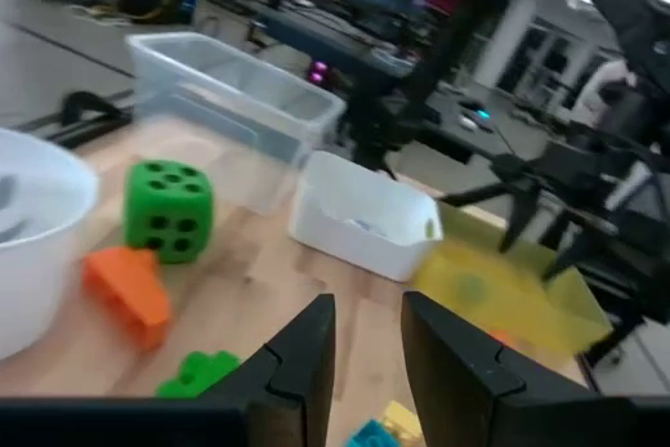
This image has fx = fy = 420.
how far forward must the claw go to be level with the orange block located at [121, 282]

Around 22 centimetres forward.

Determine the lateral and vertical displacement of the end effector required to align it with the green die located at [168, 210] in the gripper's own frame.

Shift 17 centimetres left and 6 centimetres down.

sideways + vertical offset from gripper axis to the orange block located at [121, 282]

Go 19 centimetres left and 10 centimetres down.

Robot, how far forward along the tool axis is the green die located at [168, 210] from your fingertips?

About 28 centimetres.

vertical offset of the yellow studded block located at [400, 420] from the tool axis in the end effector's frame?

It's 20 centimetres down in the gripper's frame.

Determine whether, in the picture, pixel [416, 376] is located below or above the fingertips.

In the picture, pixel [416, 376] is below the fingertips.

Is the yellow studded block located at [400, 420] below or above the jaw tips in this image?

In the image, the yellow studded block located at [400, 420] is below the jaw tips.

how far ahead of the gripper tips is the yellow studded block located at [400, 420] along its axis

17 centimetres more.

